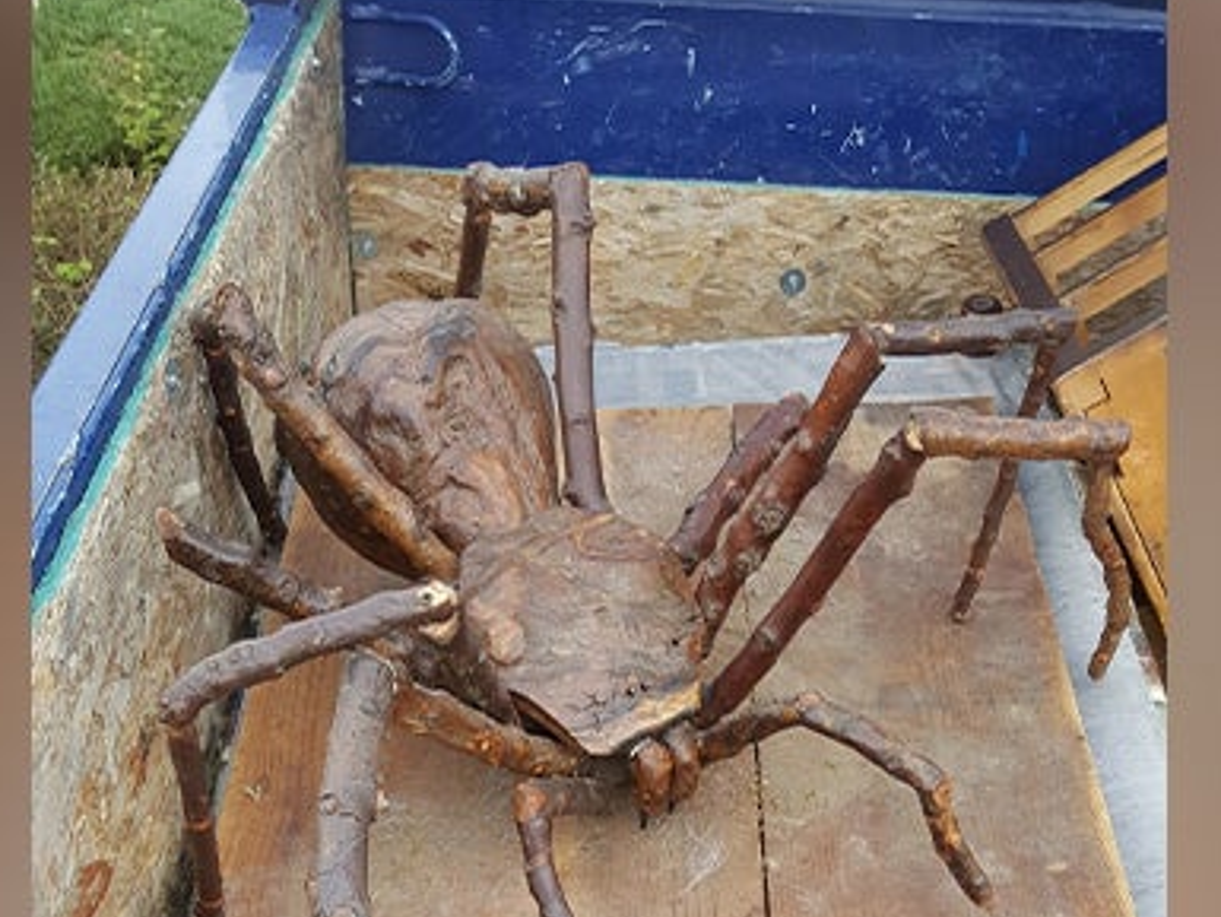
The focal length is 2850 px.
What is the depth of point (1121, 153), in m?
2.944
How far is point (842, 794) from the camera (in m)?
2.514
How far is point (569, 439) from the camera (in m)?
2.617
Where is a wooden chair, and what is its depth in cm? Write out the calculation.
Pixel: (1117, 328)
Edge pixels: (1079, 176), (1155, 633)
Apparent size = √((1155 - 1079)² + (633 - 176)²) = 463 px
Real size ≈ 48.2 cm
Distance from the camera = focal length × real size / apparent size = 2850 × 48.2 / 463 = 296.7 cm
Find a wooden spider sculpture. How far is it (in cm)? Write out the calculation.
Pixel: (550, 585)
Edge pixels: (169, 728), (1111, 423)
Apparent size = √((1111 - 169)² + (728 - 423)²) = 990 px
Real size ≈ 84.7 cm
Distance from the camera = focal length × real size / apparent size = 2850 × 84.7 / 990 = 243.8 cm
